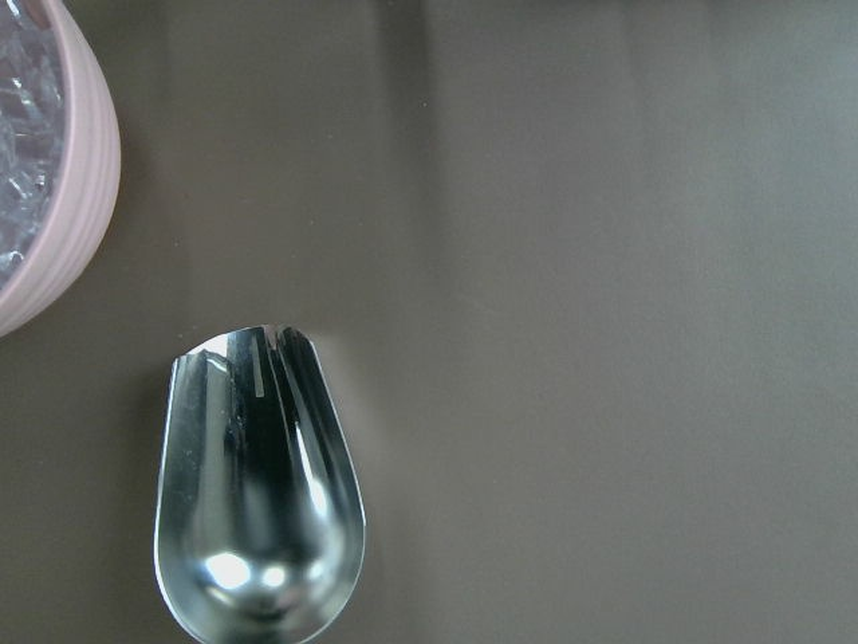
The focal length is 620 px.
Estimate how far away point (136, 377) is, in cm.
32.0
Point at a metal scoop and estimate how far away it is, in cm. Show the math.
Position in the image: (263, 482)
Endpoints: (157, 485), (358, 485)
Size in the image = 358 - 157 = 201 px
True size ≈ 9.4 cm
Distance from the camera = focal length · true size / size in the image = 620 · 9.4 / 201 = 29.0 cm
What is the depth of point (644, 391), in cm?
30.8
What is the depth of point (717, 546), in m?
0.305
